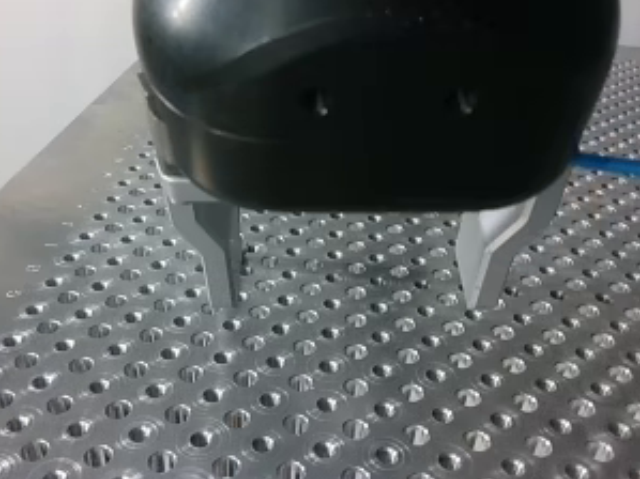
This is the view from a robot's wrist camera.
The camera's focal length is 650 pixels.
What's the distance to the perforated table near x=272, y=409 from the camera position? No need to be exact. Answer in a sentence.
The perforated table near x=272, y=409 is at a depth of 0.22 metres.
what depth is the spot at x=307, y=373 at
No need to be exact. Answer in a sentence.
In this image, the depth of the spot at x=307, y=373 is roughly 0.24 metres.
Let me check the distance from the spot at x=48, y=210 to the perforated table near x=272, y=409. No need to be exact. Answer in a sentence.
The Euclidean distance from the spot at x=48, y=210 to the perforated table near x=272, y=409 measures 0.18 metres.
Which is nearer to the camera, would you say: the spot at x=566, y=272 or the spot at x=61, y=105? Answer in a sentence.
Checking the spot at x=566, y=272 against the spot at x=61, y=105, the one with less depth is the spot at x=566, y=272.
